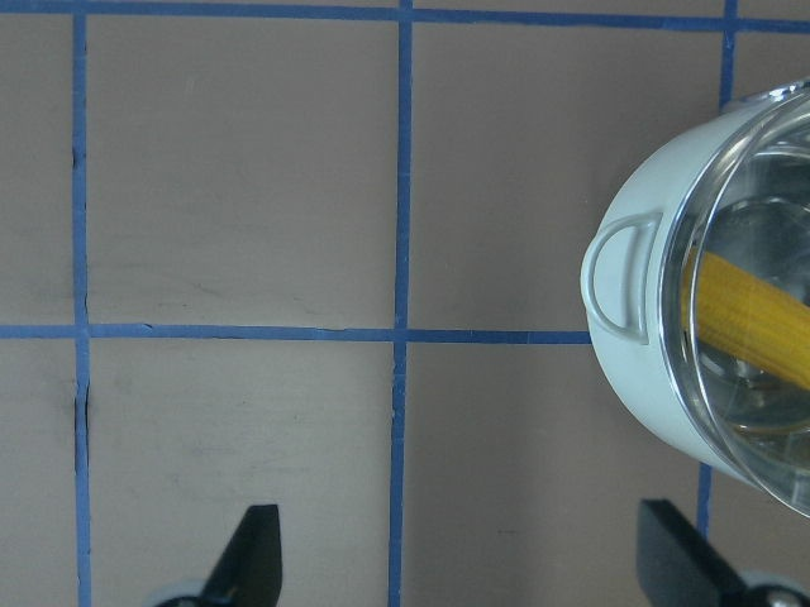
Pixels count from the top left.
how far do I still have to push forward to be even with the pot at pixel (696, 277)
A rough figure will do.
16 centimetres
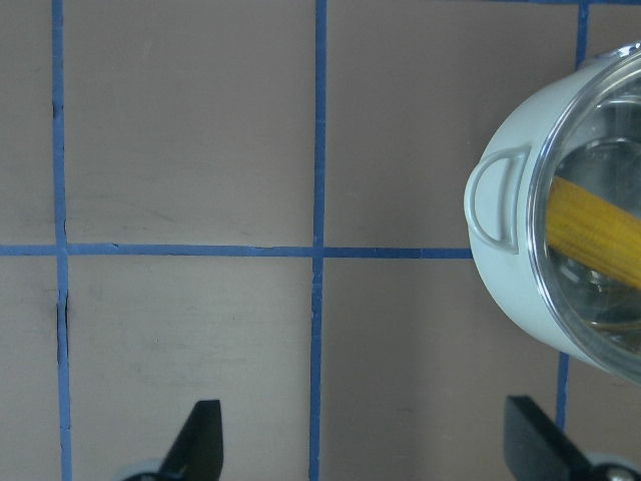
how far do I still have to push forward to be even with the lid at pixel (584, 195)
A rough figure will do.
21 centimetres
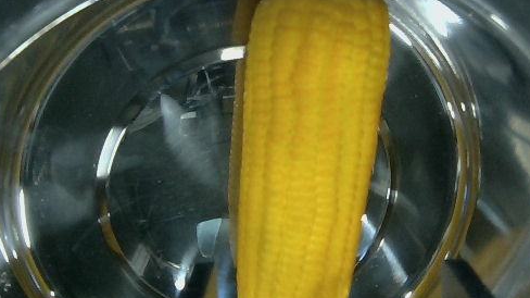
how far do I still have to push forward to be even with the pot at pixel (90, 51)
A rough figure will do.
5 centimetres
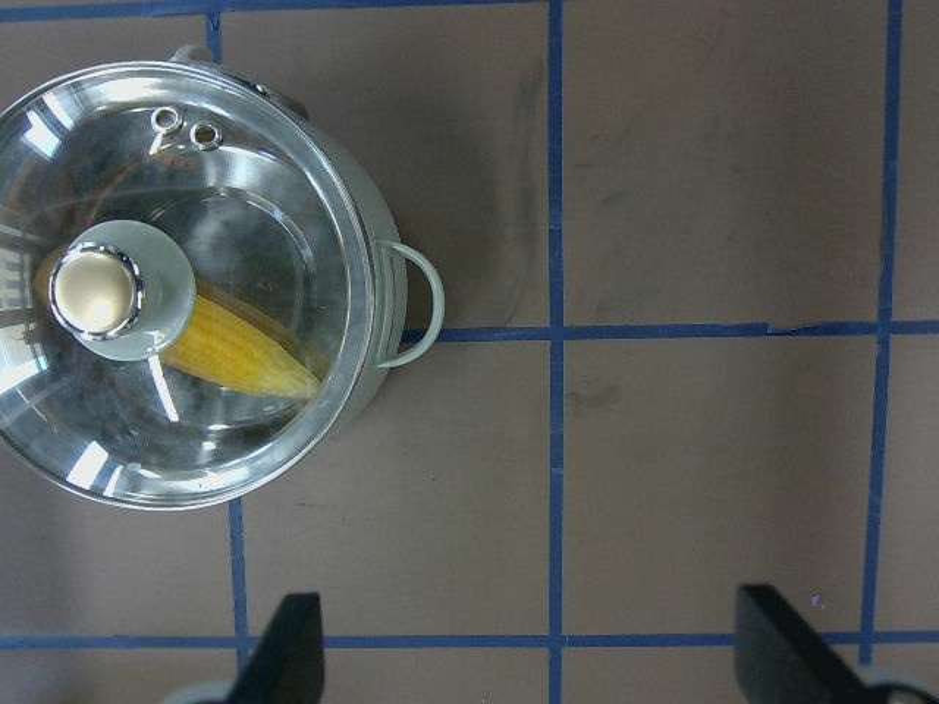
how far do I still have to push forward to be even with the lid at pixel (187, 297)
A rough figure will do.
18 centimetres
